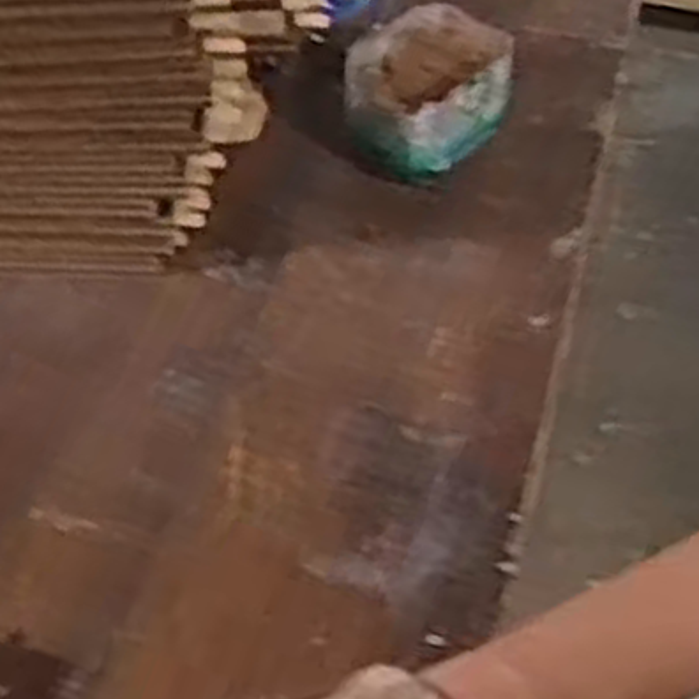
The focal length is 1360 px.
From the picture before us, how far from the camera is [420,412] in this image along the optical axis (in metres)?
0.722

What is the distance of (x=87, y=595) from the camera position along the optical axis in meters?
0.649

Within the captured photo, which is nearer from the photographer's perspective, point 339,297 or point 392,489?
point 392,489

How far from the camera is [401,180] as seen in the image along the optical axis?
0.823m

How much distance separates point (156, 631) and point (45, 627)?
0.052 m

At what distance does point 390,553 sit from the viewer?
0.671m

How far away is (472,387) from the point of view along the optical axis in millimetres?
726

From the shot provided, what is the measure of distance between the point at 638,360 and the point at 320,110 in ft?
3.045

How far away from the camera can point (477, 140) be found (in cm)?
81.1

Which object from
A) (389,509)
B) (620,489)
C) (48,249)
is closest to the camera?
(389,509)

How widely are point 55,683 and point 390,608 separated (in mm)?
157

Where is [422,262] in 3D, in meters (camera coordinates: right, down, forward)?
(0.042, -0.051, 0.785)

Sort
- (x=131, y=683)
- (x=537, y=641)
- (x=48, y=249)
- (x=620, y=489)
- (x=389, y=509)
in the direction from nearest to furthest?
1. (x=537, y=641)
2. (x=131, y=683)
3. (x=389, y=509)
4. (x=48, y=249)
5. (x=620, y=489)

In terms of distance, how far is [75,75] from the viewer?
2.221 ft

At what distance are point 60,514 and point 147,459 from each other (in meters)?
0.052

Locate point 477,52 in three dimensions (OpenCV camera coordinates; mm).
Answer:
(78, -181, 819)

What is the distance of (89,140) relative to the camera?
2.325ft

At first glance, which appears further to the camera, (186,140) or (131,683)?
(186,140)

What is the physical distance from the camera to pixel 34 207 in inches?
29.14

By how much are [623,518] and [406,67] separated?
3.000 feet

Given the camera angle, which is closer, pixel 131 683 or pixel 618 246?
pixel 131 683

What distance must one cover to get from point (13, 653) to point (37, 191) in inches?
9.70

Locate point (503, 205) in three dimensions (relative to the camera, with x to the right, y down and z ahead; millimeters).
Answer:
(92, -86, 809)
